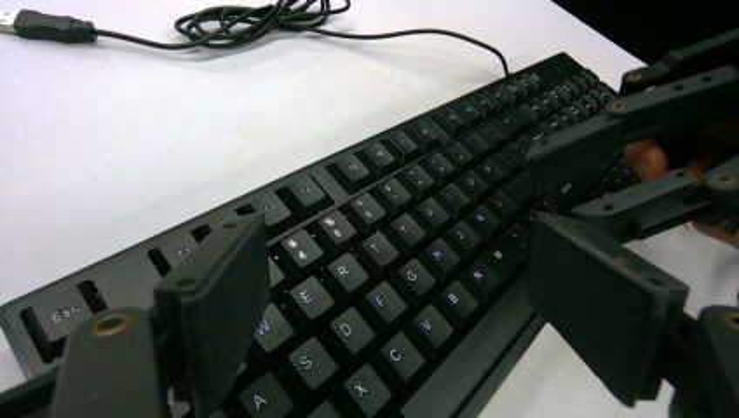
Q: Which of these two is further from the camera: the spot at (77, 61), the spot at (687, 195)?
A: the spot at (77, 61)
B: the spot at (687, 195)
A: A
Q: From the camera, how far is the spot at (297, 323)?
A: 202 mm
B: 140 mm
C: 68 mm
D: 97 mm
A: B
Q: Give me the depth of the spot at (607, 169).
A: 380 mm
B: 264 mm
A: B
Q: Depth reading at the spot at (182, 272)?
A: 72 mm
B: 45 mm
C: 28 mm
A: A
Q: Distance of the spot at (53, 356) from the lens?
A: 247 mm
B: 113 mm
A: B
